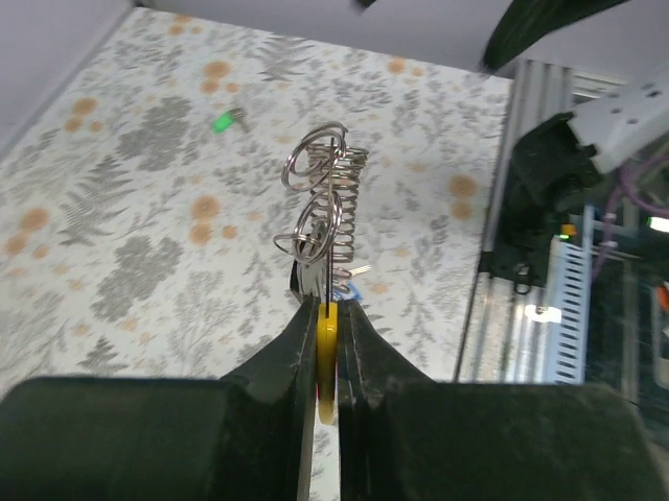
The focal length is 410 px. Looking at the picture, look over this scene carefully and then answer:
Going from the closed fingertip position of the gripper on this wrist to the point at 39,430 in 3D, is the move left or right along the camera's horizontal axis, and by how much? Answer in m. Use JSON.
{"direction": "left", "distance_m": 0.019}

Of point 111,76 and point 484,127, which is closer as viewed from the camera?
point 484,127

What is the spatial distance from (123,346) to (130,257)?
118 mm

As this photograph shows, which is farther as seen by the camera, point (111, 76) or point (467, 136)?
point (111, 76)

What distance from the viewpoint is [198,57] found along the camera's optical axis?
69.8cm

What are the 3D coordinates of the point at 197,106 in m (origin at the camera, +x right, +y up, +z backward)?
(-0.223, 0.238, -0.644)

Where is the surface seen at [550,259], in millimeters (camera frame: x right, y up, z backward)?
(270, -4, -512)

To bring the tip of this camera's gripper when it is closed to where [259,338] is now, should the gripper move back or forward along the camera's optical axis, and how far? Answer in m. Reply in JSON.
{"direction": "forward", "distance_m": 0.324}

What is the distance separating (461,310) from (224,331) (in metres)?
0.282

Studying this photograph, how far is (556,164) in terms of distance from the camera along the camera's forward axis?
40.8 cm

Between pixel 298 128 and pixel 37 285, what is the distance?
16.17 inches

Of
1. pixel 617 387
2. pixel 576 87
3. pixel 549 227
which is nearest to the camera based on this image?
pixel 617 387

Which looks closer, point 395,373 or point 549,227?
point 395,373

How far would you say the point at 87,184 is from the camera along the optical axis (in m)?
0.580

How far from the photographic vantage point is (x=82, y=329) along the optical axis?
0.482 meters

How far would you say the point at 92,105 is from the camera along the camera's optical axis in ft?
2.137

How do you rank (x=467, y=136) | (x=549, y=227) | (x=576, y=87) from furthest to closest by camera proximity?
(x=576, y=87), (x=467, y=136), (x=549, y=227)

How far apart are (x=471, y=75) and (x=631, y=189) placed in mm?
299

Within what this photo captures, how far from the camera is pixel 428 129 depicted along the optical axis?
24.08 inches

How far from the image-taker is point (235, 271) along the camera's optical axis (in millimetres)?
512

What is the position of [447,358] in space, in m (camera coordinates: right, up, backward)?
(0.125, -0.116, -0.459)

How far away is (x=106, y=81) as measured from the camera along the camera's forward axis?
0.676m

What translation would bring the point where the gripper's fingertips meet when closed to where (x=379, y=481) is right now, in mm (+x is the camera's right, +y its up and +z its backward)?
(8, -4, 110)

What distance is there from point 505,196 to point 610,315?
0.629 ft

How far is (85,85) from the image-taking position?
0.674m

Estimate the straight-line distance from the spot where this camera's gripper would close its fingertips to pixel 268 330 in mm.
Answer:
344

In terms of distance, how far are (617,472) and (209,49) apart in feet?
2.672
